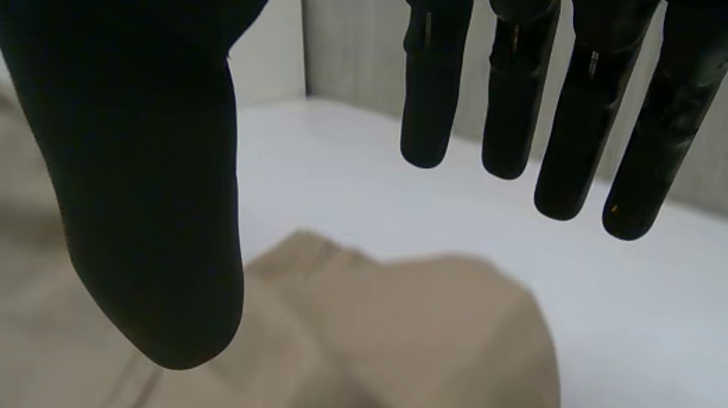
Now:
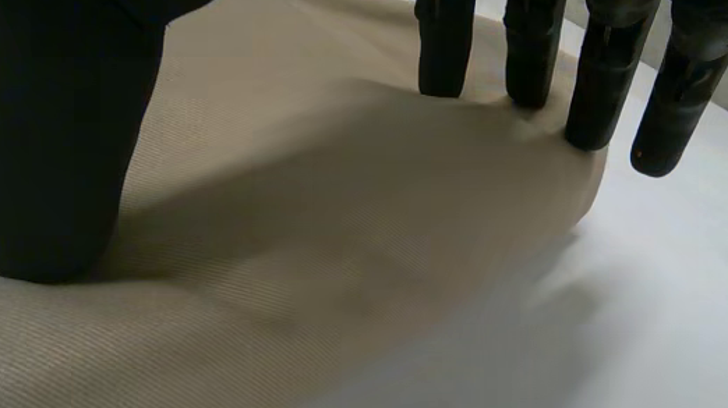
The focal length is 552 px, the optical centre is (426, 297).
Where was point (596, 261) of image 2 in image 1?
[578, 400]
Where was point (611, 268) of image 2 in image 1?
[592, 402]
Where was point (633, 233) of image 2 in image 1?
[605, 362]
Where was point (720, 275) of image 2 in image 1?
[684, 379]
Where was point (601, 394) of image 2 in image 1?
out of view
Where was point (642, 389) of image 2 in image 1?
out of view
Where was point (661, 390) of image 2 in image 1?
out of view
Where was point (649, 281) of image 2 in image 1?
[625, 406]
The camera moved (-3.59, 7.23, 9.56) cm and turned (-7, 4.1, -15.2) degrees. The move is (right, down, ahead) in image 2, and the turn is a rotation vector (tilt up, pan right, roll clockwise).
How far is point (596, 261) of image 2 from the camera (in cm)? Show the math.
In image 1: (578, 400)
Lens distortion: small
With the camera's turn undone = (578, 400) rotated by (7, -4.1, 15.2) degrees = (512, 361)
Shift in y = 361 - 261 = 100 px
Pixels from centre = 361 - 297 = 64 px
Depth = (focal length * move down - pixels from centre * move ahead) / shift = (552 * 7.23 - 64 * 9.56) / 100 = (3990.96 - 611.84) / 100 = 3379.12 / 100 = 33.8 cm
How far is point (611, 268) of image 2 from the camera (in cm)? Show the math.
In image 1: (592, 402)
Lens distortion: small
With the camera's turn undone = (592, 402) rotated by (7, -4.1, 15.2) degrees = (524, 366)
Shift in y = 366 - 268 = 98 px
Pixels from centre = 366 - 297 = 69 px
Depth = (focal length * move down - pixels from centre * move ahead) / shift = (552 * 7.23 - 69 * 9.56) / 98 = (3990.96 - 659.64) / 98 = 3331.32 / 98 = 34.0 cm
